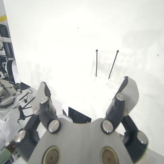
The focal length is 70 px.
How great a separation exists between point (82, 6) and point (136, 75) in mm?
265

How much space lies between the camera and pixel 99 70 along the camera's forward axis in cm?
24.1

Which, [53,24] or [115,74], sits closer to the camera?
[115,74]

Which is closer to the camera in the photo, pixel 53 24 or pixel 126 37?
pixel 126 37

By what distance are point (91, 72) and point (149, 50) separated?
0.17 m

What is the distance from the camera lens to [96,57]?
0.21m

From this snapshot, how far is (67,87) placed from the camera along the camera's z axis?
0.36 metres

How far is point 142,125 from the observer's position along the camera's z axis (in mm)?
221

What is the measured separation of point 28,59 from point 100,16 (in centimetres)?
46.5

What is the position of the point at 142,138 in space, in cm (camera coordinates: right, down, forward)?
(5.4, 5.0, 6.2)

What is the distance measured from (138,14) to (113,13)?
58 millimetres

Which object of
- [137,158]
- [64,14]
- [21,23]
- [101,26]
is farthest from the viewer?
[21,23]

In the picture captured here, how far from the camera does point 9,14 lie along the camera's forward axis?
394 mm

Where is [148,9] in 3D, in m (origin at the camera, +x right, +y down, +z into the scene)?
(0.146, -0.160, 0.129)

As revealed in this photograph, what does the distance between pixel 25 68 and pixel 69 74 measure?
0.38 meters

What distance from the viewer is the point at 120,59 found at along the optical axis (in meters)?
0.19

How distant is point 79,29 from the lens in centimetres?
22.4

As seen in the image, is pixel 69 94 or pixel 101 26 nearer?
pixel 101 26

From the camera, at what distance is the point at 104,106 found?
0.910ft

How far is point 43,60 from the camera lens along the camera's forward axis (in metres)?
0.38

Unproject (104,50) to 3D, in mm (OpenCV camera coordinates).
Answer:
(73, -101, 209)

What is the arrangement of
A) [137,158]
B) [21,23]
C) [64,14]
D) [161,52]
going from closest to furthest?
[137,158] < [161,52] < [64,14] < [21,23]

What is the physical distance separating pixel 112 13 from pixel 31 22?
14.78 inches
